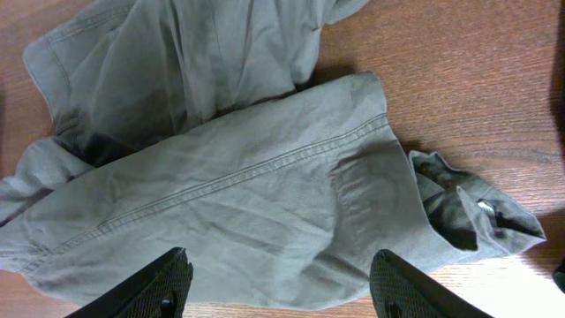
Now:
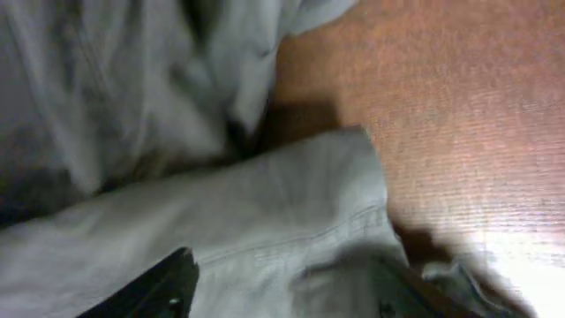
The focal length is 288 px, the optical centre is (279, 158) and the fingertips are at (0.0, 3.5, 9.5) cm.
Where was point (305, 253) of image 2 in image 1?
[338, 149]
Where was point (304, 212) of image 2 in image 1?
[337, 119]
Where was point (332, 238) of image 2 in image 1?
[355, 137]
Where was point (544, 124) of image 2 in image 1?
[490, 66]
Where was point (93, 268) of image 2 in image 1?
[207, 164]
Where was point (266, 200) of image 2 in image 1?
[315, 113]
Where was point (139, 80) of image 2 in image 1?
[243, 48]
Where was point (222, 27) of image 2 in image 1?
[290, 16]
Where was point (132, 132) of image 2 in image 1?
[235, 81]
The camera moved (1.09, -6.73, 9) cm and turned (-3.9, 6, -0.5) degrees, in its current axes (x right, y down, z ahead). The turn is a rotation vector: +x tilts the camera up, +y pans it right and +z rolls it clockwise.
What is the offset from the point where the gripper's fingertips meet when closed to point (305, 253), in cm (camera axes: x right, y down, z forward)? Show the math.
In image 1: (338, 149)
Lens distortion: small
Corrected for the turn = (338, 149) rotated by (3.9, -6, 0.5) degrees = (307, 130)
Disparity in y = 130 - 253 = -123 px
Pixels from centre = 130 - 158 = -28 px
Depth = (focal length * move down - pixels from centre * move ahead) / disparity = (288 * (-6.73) - (-28) * 9) / (-123) = (-1938.24 - (-252)) / (-123) = -1686.24 / (-123) = 13.7 cm
Right of the camera = (x - centre x) * depth / focal length = (305 - 279) * 13.7 / 288 = 1.2 cm
Down from the camera = (y - centre y) * depth / focal length = (253 - 158) * 13.7 / 288 = 4.5 cm
From the fingertips = (right, down, depth) - fingertips = (1.2, 4.5, 13.7) - (0.0, 3.5, 9.5) = (1.2, 1.0, 4.2) cm
Between the fingers? no
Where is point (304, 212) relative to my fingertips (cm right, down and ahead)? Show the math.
In image 1: (337, 119)
Lens distortion: small
Corrected for the turn = (337, 119) rotated by (3.9, -6, 0.5) degrees = (307, 100)
Disparity in y = 100 - 212 = -112 px
Pixels from centre = 100 - 158 = -58 px
Depth = (focal length * move down - pixels from centre * move ahead) / disparity = (288 * (-6.73) - (-58) * 9) / (-112) = (-1938.24 - (-522)) / (-112) = -1416.24 / (-112) = 12.6 cm
Right of the camera = (x - centre x) * depth / focal length = (304 - 279) * 12.6 / 288 = 1.1 cm
Down from the camera = (y - centre y) * depth / focal length = (212 - 158) * 12.6 / 288 = 2.4 cm
From the fingertips = (right, down, depth) - fingertips = (1.1, 2.4, 12.6) - (0.0, 3.5, 9.5) = (1.1, -1.1, 3.1) cm
Between the fingers? no
